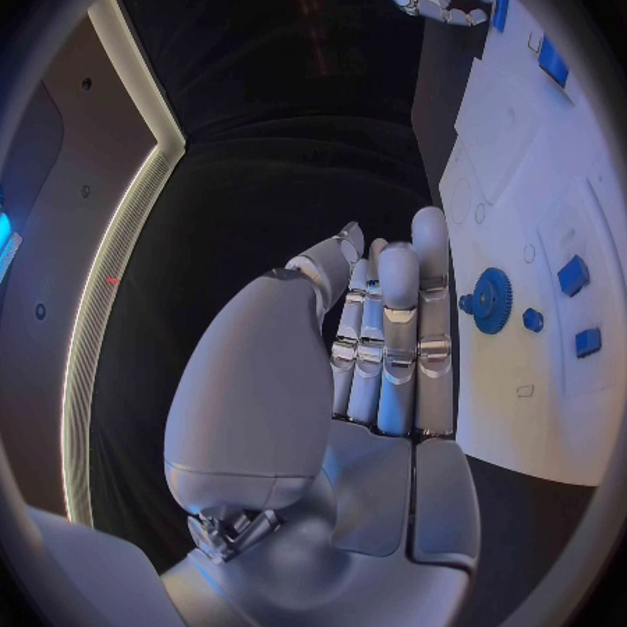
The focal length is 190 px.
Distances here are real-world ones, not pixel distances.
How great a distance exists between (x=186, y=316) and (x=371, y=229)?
0.78 m

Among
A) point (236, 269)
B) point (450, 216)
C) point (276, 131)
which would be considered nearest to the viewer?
point (450, 216)

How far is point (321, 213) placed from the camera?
0.67 metres

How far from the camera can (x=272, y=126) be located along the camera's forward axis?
91.7 centimetres

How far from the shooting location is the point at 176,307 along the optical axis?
0.70 meters

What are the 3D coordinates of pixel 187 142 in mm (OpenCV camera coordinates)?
(-1166, -1264, 1225)

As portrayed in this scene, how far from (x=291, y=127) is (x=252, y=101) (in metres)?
0.40

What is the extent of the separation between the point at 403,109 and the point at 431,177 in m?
0.72

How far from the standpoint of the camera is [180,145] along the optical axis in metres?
1.18

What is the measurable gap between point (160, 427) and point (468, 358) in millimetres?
989

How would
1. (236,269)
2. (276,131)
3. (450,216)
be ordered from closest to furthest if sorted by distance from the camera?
(450,216)
(236,269)
(276,131)

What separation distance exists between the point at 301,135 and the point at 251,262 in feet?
2.12

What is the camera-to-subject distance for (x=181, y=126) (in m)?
1.16

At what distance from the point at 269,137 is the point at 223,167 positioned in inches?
12.04

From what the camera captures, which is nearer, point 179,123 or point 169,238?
point 169,238

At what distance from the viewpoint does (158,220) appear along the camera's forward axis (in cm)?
93.9

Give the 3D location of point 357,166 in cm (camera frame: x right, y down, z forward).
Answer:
(19.0, -50.4, 70.2)

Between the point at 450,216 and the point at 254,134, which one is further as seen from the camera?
the point at 254,134

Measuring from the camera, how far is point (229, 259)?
2.290 feet

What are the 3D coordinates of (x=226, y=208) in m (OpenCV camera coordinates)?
(-0.416, -0.402, 0.789)

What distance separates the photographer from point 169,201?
0.97 m

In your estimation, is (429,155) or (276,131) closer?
(429,155)

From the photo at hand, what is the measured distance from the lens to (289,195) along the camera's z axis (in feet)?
2.37
